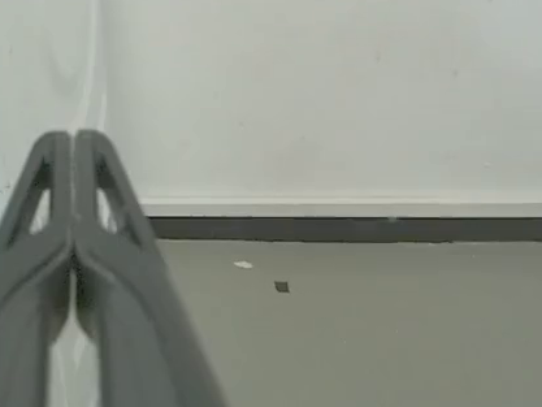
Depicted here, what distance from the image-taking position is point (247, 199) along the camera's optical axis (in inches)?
38.40

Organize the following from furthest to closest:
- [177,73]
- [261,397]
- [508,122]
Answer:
[508,122] → [177,73] → [261,397]

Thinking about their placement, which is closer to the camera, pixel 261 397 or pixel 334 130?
pixel 261 397

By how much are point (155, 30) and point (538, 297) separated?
593 mm

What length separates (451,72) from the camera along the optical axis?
2.972 feet

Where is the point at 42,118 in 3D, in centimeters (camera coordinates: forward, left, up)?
(41.5, 15.2, 5.6)

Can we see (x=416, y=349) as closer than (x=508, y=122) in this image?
Yes

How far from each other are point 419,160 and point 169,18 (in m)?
0.394

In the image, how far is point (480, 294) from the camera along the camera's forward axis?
963 mm

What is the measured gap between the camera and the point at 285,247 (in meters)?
1.017

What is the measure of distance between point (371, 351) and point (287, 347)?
9.5 centimetres

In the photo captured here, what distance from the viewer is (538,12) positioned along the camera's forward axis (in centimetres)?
87.8

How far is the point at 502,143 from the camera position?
971 millimetres

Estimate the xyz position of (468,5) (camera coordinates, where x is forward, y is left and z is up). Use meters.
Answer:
(0.861, -0.234, 0.244)

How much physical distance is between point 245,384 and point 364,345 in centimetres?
16.0

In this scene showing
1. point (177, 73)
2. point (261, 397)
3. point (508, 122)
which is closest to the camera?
point (261, 397)

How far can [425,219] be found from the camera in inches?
39.99

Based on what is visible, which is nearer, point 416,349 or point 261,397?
point 261,397

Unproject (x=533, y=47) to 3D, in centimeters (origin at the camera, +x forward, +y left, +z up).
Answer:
(90.3, -31.4, 19.8)

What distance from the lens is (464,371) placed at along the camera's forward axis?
0.851 meters

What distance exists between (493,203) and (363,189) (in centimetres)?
17.2

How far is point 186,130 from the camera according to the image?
0.907 meters

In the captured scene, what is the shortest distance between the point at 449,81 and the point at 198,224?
1.273ft
